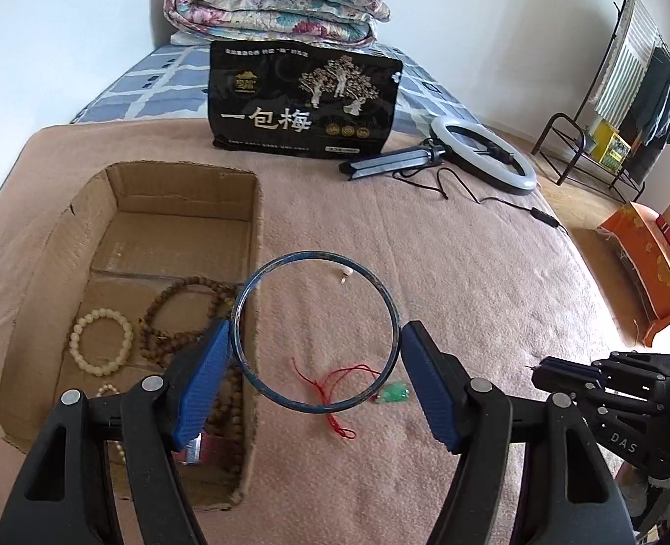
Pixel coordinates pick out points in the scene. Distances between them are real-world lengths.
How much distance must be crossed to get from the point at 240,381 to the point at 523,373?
0.900 ft

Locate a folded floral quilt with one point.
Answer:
(274, 0)

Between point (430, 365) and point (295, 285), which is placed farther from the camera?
point (295, 285)

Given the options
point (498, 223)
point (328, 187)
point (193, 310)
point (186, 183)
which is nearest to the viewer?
point (193, 310)

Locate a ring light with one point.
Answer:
(485,152)

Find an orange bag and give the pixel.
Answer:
[641, 250]

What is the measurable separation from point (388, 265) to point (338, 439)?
0.576ft

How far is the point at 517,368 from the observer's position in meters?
0.264

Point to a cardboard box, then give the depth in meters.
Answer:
(259, 211), 0.224 meters

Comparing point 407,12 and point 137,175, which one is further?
point 407,12

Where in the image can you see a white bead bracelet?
(102, 341)

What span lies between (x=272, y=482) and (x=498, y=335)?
0.832 feet

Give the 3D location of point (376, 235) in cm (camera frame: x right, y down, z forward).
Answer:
(4.6, -4.0, 32.9)

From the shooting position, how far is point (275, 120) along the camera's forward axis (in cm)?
33.3

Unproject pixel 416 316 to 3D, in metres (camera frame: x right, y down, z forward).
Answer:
(0.076, 0.042, 0.276)

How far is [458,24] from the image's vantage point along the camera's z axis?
42.97 inches

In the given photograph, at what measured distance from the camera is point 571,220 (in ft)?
3.990

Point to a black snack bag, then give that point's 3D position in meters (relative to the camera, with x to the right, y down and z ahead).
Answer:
[303,98], at (-0.035, -0.210, 0.322)

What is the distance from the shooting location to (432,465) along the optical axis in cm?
19.7

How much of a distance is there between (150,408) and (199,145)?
0.386 metres

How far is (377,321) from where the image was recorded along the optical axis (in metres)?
0.266

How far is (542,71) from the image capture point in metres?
1.280

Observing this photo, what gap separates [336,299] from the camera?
0.884 feet
